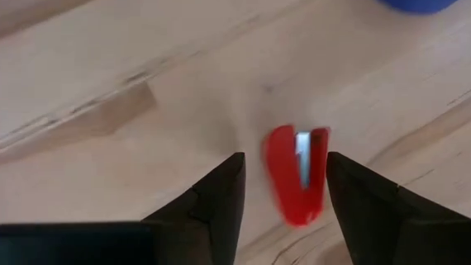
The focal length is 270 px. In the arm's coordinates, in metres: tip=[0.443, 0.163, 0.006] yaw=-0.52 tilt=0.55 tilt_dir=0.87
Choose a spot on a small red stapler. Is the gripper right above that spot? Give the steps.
Small red stapler: pixel (298, 175)
Spot straight below the gripper: (288, 161)
Offset right in the picture ≈ 0.004 m
Offset up in the picture ≈ -0.006 m
Picture right, in the arm's axes = (cos(yaw), sin(yaw)) = (cos(-0.52), sin(-0.52)) = (0.868, -0.497)
Picture up, in the arm's axes = (-sin(yaw), cos(yaw)) = (0.497, 0.868)
Move = offset right × picture right + offset up × picture up = 0.004 × (0.868, -0.497) + (-0.006) × (0.497, 0.868) = (0.000, -0.007) m
New position = tip + move = (0.443, 0.163) + (0.000, -0.007) = (0.443, 0.156) m
Distance to move = √(0.000² + (-0.007)²) = 0.007 m
Lined up (within 0.02 m)? 0.007 < 0.02, so yes
